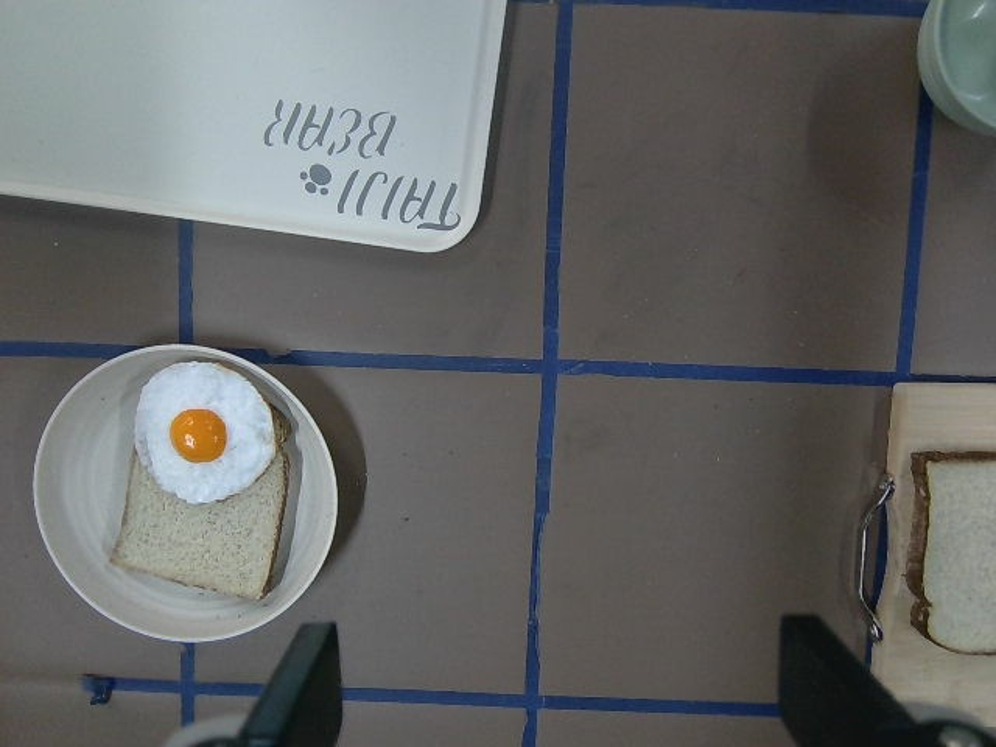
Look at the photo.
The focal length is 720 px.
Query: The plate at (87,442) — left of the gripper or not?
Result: yes
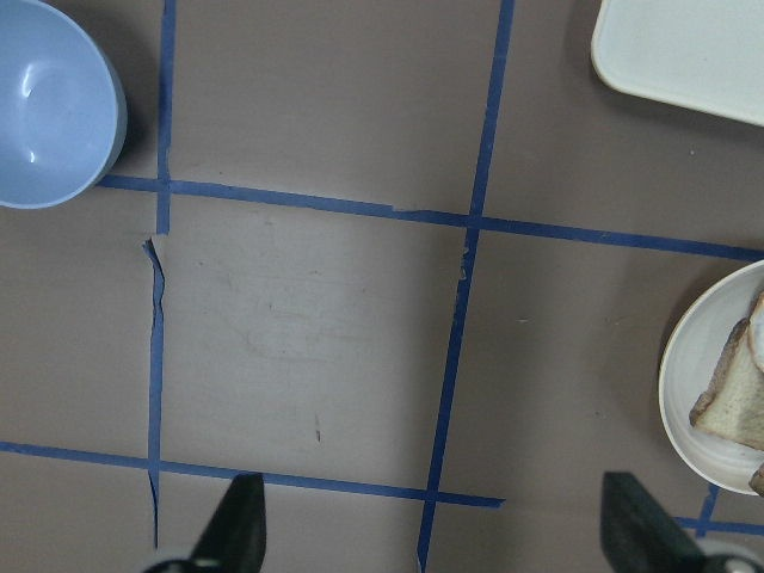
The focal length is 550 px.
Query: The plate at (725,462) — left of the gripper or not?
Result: no
